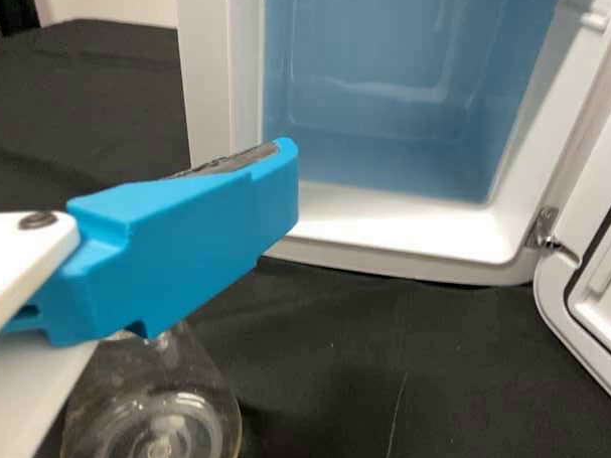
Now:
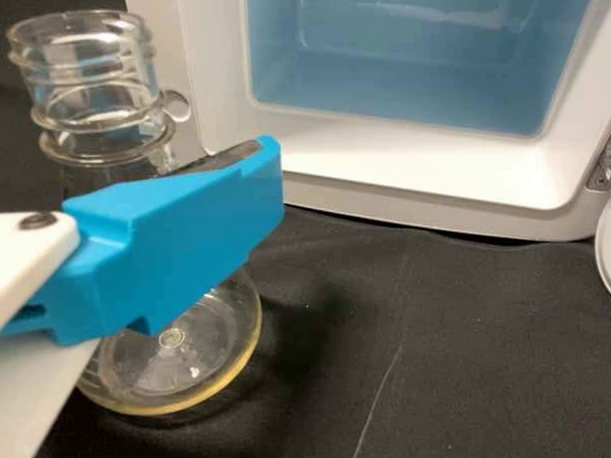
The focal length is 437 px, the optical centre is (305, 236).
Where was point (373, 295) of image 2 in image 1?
[379, 333]
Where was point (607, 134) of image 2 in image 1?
[538, 208]
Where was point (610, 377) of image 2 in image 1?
[552, 385]
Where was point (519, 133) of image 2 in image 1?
[470, 199]
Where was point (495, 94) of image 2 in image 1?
[449, 166]
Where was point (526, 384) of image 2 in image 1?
[497, 393]
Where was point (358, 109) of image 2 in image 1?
[346, 179]
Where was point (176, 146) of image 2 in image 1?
hidden
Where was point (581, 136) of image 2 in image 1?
[518, 209]
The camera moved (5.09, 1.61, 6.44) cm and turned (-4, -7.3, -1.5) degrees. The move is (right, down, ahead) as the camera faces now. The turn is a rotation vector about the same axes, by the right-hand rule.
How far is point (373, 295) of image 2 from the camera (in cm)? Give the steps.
Same point in image 1: (379, 333)
Lens distortion: small
With the camera's turn undone = (379, 333) rotated by (4, 7.3, 1.5) degrees = (434, 306)
Disparity in x = 434 - 373 = 61 px
Pixels from centre = 434 - 305 = 129 px
Depth = (focal length * move right - pixels from centre * move ahead) / disparity = (437 * 5.09 - 129 * 6.44) / 61 = (2224.33 - 830.76) / 61 = 1393.57 / 61 = 22.8 cm
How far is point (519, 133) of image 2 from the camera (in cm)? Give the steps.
Same point in image 1: (470, 199)
Lens distortion: small
With the camera's turn undone = (470, 199) rotated by (4, 7.3, 1.5) degrees = (540, 170)
Disparity in y = 170 - 133 = 37 px
Pixels from centre = 170 - 236 = -66 px
Depth = (focal length * move down - pixels from centre * move ahead) / disparity = (437 * 1.61 - (-66) * 6.44) / 37 = (703.57 - (-425.04)) / 37 = 1128.61 / 37 = 30.5 cm
